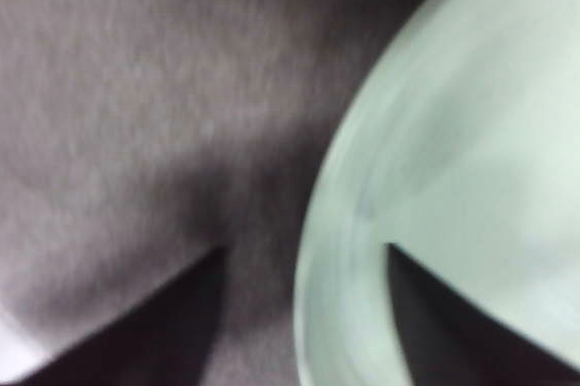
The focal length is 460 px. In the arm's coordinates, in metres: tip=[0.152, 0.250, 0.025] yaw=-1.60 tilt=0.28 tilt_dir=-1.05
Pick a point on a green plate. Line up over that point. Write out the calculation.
Green plate: at (480, 162)
Where the gripper would land: (308, 260)
Offset right in the picture ~ 0.051 m
Offset up in the picture ~ 0.025 m
Picture right, in the arm's axes = (cos(yaw), sin(yaw)) = (cos(-1.60), sin(-1.60)) = (-0.029, -1.000)
Picture up, in the arm's axes = (-sin(yaw), cos(yaw)) = (1.000, -0.029)
Move = offset right * picture right + offset up * picture up = 0.051 * (-0.029, -1.000) + 0.025 * (1.000, -0.029) = (0.024, -0.052) m
New position = tip + move = (0.152, 0.250) + (0.024, -0.052) = (0.176, 0.198) m
Length of the move = sqrt(0.024**2 + (-0.052)**2) = 0.057 m
Already lined up (within 0.02 m)? 0.057 >= 0.02, so no
